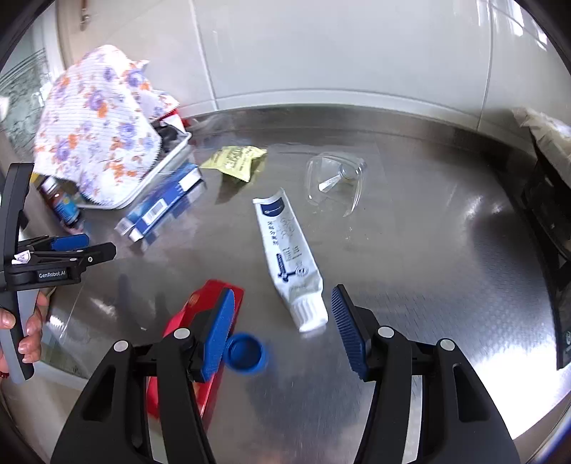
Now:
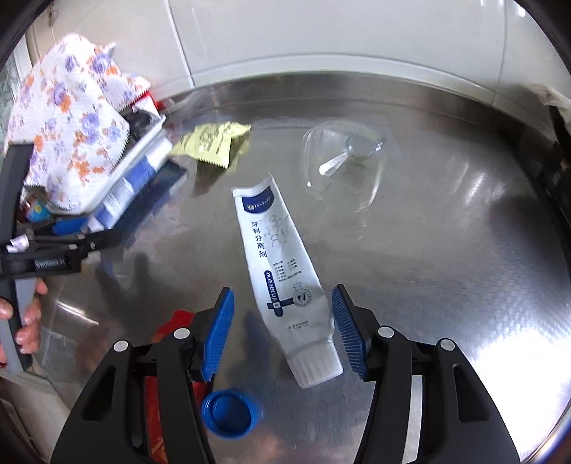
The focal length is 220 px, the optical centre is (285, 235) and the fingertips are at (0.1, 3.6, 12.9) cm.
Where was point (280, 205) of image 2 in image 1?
[289, 211]
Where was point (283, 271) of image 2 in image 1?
[290, 254]
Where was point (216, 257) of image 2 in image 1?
[237, 249]
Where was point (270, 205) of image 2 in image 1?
[281, 211]
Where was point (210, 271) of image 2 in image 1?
[230, 262]
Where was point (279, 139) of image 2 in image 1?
[290, 162]
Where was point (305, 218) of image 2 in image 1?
[307, 222]
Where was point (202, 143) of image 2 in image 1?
[229, 161]
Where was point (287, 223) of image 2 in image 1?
[293, 223]
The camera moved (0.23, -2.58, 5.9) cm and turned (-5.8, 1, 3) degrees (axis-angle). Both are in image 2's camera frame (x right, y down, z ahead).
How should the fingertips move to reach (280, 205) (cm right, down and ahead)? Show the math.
Same point in image 1: (289, 211)
Lens distortion: small
With the camera's turn undone = (289, 211) rotated by (5.8, -1, -3) degrees = (283, 188)
Parallax in y = 188 - 205 = -17 px
Pixels from centre = 188 - 235 = -47 px
Depth = (focal length · move down - pixels from centre · move ahead) / parallax = (220 · (-2.58) - (-47) · 5.9) / (-17) = (-567.6 - (-277.3)) / (-17) = -290.3 / (-17) = 17.1 cm
Right of the camera = (x - centre x) · depth / focal length = (280 - 285) · 17.1 / 220 = -0.4 cm
Down from the camera = (y - centre y) · depth / focal length = (205 - 235) · 17.1 / 220 = -2.3 cm
From the fingertips = (right, down, depth) - fingertips = (-0.4, -2.3, 17.1) - (0.1, 3.6, 12.9) = (-0.5, -5.9, 4.2) cm
Between the fingers? no
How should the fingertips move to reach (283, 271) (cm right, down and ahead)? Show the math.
Same point in image 1: (290, 254)
Lens distortion: small
With the camera's turn undone = (290, 254) rotated by (5.8, -1, -3) degrees = (287, 232)
Parallax in y = 232 - 271 = -39 px
Pixels from centre = 232 - 235 = -3 px
Depth = (focal length · move down - pixels from centre · move ahead) / parallax = (220 · (-2.58) - (-3) · 5.9) / (-39) = (-567.6 - (-17.7)) / (-39) = -549.9 / (-39) = 14.1 cm
Right of the camera = (x - centre x) · depth / focal length = (283 - 285) · 14.1 / 220 = -0.1 cm
Down from the camera = (y - centre y) · depth / focal length = (271 - 235) · 14.1 / 220 = 2.3 cm
From the fingertips = (right, down, depth) - fingertips = (-0.1, 2.3, 14.1) - (0.1, 3.6, 12.9) = (-0.2, -1.3, 1.2) cm
Between the fingers? maybe
